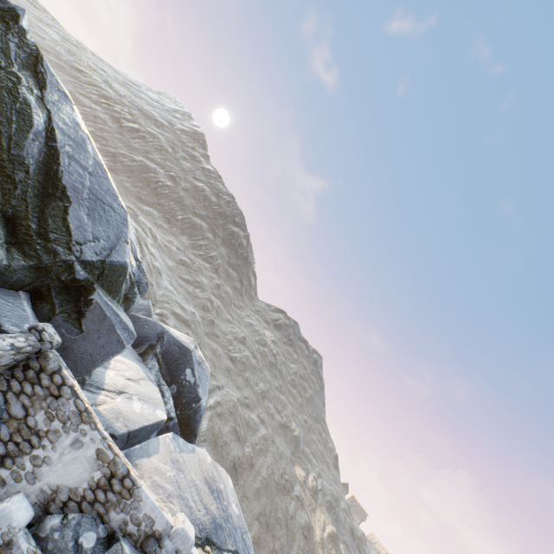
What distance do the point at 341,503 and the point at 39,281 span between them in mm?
81894

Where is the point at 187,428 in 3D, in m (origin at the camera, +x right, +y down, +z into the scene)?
(-5.05, 8.56, 15.60)

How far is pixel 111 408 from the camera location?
9641mm

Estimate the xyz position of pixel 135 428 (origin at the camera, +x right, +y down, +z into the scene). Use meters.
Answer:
(-4.97, 5.34, 9.73)

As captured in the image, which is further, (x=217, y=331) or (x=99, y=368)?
(x=217, y=331)

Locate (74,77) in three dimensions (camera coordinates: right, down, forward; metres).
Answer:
(-49.12, -48.49, 67.31)

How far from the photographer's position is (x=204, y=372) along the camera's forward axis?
18266mm

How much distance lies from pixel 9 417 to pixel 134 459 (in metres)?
4.11

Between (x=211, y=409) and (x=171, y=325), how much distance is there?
38.0ft

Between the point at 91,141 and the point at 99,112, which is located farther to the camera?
the point at 99,112

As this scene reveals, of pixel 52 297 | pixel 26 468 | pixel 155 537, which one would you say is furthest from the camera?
pixel 52 297

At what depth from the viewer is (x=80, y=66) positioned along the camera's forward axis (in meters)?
72.1

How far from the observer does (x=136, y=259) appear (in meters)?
13.9

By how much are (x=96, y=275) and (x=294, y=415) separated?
72.4 m

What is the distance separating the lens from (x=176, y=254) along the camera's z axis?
6159 centimetres

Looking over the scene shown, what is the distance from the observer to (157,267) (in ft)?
145

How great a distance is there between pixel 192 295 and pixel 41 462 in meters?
49.6

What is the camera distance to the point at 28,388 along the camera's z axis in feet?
22.4

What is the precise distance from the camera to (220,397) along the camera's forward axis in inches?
1528

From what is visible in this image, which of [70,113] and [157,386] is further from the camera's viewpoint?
[157,386]

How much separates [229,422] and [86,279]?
33562 mm

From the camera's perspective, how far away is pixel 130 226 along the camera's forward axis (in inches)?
504

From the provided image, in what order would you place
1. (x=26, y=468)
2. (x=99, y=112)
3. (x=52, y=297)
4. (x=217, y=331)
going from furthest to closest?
(x=99, y=112) → (x=217, y=331) → (x=52, y=297) → (x=26, y=468)
